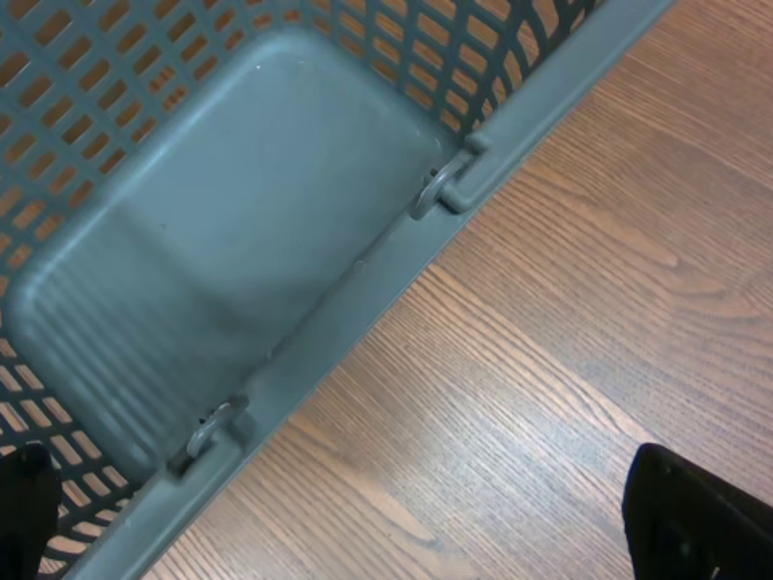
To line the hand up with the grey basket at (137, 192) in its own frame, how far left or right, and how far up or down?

Left: 155 millimeters, down: 48 millimeters

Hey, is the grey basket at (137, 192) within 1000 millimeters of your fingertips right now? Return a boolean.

True

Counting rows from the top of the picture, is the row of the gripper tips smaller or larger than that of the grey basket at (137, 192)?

Larger

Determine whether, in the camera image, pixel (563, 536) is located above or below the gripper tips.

Below

